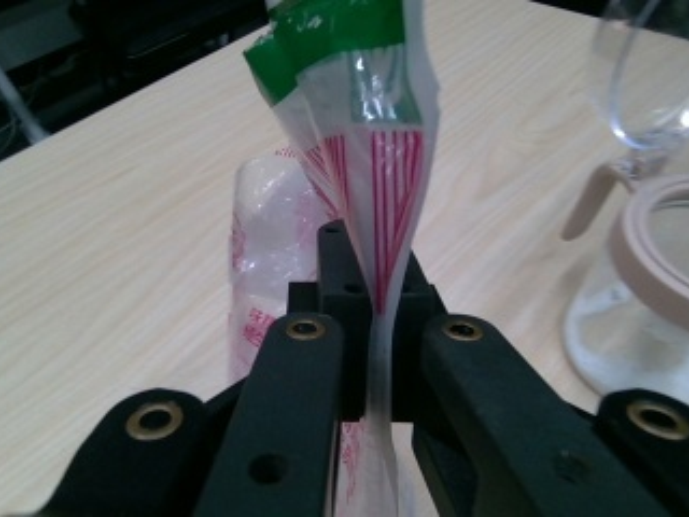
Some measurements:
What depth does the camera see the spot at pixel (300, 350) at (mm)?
Around 71 mm.
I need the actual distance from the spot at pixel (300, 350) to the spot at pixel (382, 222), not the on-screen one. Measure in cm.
roughly 2.8 cm
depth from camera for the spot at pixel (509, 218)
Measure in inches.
It's roughly 13.0 in from the lens.
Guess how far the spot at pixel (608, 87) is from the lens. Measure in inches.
Estimated at 7.3 in.
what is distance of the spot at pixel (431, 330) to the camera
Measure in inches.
It's about 3.1 in away.
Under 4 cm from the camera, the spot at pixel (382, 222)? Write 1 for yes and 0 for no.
0
